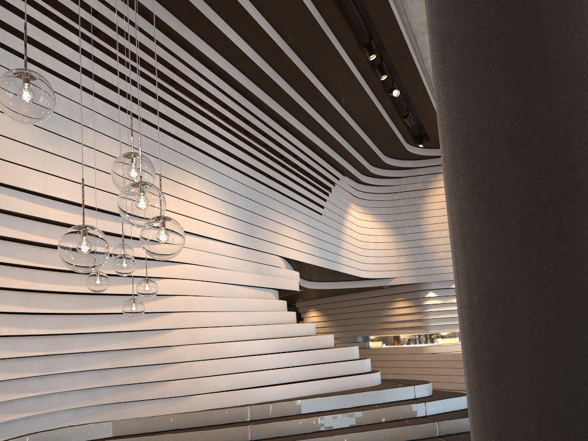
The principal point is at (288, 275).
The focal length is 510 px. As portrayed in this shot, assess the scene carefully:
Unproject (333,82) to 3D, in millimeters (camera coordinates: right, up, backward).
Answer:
(763, 3215, -8438)

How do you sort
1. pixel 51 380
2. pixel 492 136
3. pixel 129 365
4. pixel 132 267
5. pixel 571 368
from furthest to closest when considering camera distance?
pixel 129 365 > pixel 51 380 > pixel 132 267 > pixel 492 136 > pixel 571 368

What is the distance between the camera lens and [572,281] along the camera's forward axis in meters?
0.58

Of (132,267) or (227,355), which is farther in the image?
(227,355)

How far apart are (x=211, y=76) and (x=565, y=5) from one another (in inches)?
262

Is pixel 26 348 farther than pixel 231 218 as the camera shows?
No

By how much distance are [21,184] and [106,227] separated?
0.93m

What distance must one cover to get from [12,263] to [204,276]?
2312 millimetres

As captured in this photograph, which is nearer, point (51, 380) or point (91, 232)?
point (91, 232)

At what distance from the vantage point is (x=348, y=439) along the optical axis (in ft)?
18.0

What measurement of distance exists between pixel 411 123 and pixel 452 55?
10270 millimetres

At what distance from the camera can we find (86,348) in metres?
4.86

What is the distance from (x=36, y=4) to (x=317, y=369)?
4740mm

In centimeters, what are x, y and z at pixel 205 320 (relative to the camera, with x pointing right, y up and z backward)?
(-93, -51, -575)

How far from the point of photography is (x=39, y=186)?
12.9ft

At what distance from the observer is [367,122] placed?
399 inches

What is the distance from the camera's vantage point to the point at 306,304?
54.4 feet

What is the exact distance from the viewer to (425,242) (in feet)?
41.4

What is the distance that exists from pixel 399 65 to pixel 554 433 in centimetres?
876

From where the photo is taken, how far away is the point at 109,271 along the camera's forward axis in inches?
190

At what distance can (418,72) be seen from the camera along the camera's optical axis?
28.4ft

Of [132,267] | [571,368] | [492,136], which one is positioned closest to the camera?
[571,368]

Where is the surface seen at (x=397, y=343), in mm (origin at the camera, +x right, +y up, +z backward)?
(3081, -1934, -14318)
